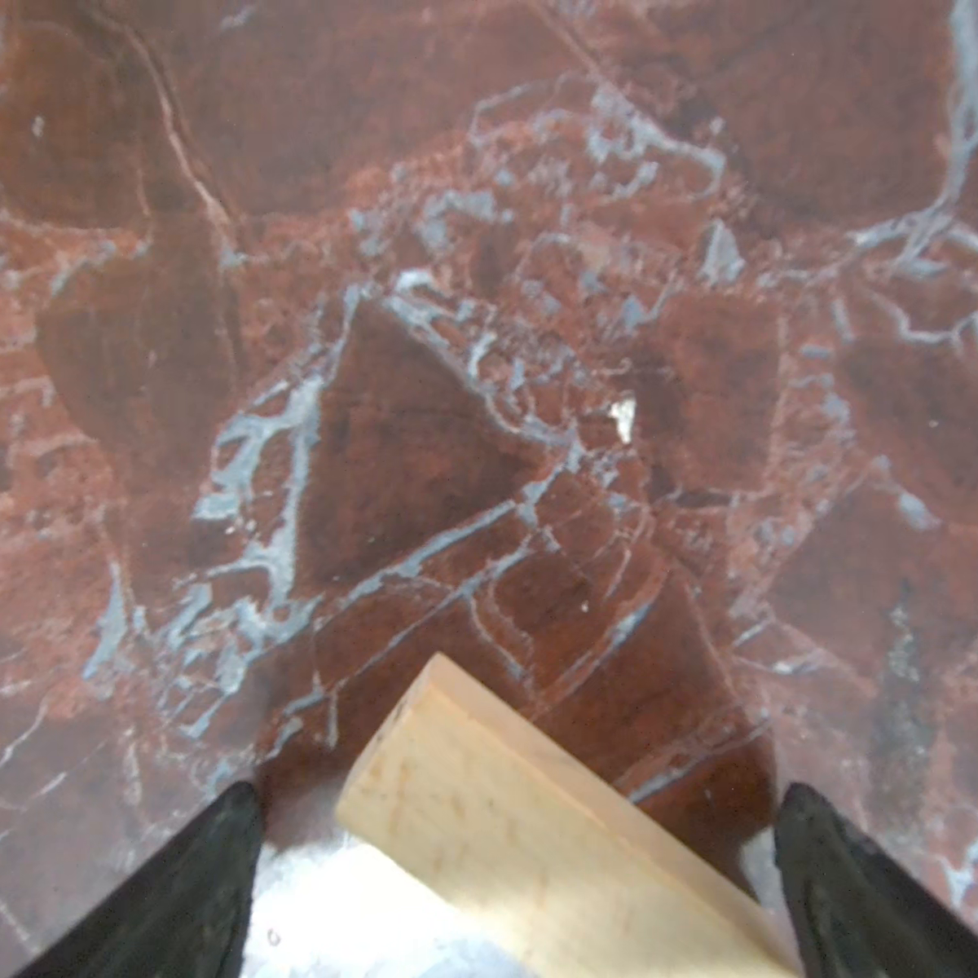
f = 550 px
Say how the jaws should travel, in their own frame, to arrive at the tan block near (564, 873). Report lengths in metres. Number only. Count right and down and forward as positive. -> [+0.009, +0.000, -0.010]
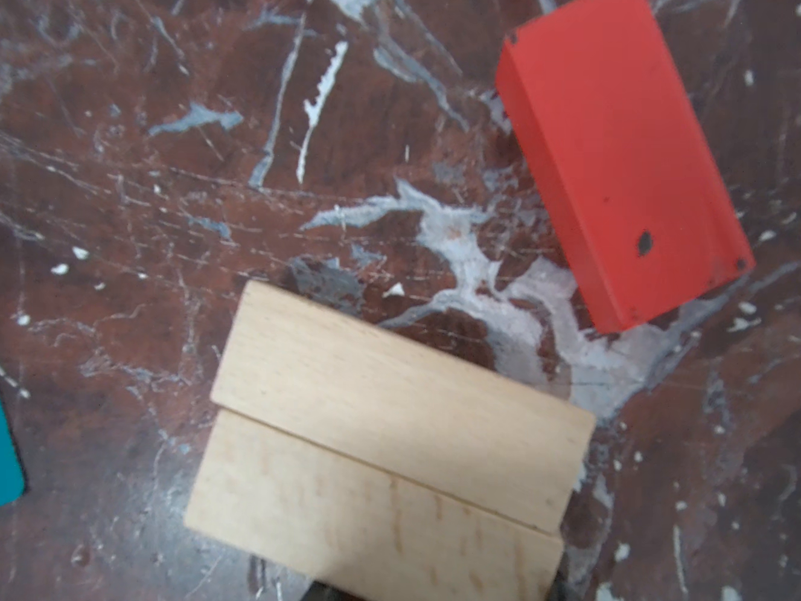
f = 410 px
Say how the jaws should travel, in their own frame, to arrive at the red block. Report lengths in metres. Number only. Positive means right and down and forward. -> [+0.038, -0.083, +0.027]
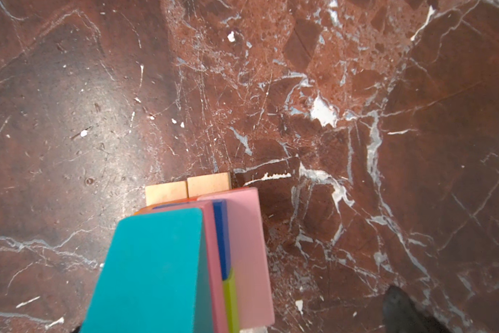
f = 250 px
Say how the jaws should travel, in their own frame, to arrive at the blue cube near (221, 234). Report lengths in metres. Number only. Positive means right and down and forward. -> [-0.014, -0.012, +0.018]
